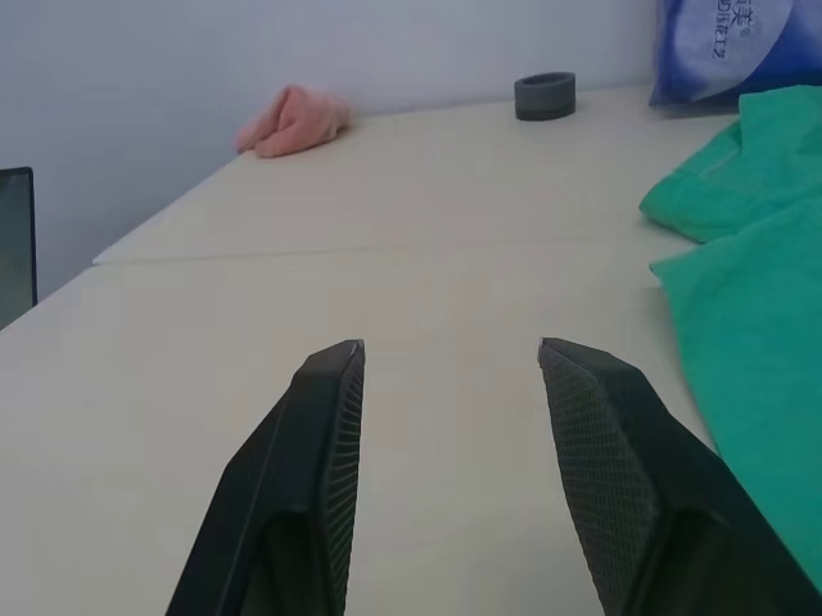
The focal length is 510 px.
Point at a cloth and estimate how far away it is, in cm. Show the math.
Pixel: (303, 118)
Opposite edges: (264, 157), (329, 94)
Span in pixels = √((329 − 264)² + (157 − 94)²) = 91 px
Actual span ≈ 10.7 cm
Distance = focal length × actual span / span in pixels = 510 × 10.7 / 91 = 60.0 cm
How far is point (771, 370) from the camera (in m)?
0.18
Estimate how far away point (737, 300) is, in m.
0.21
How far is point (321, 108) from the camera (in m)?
0.58
